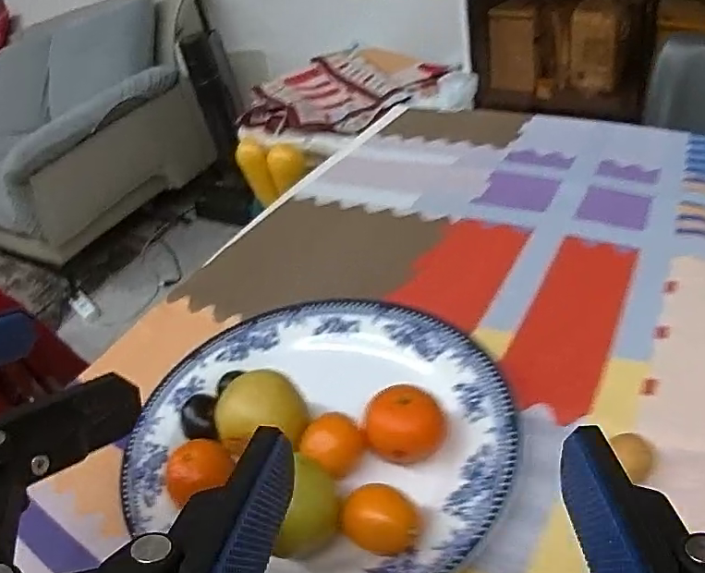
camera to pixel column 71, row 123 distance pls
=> about 1618 mm
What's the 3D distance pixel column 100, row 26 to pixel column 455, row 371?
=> about 2314 mm
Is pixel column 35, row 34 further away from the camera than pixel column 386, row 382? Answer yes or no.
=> yes
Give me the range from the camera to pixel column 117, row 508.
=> about 286 mm
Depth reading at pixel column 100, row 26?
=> about 2011 mm
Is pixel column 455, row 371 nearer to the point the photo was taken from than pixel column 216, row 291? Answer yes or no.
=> yes
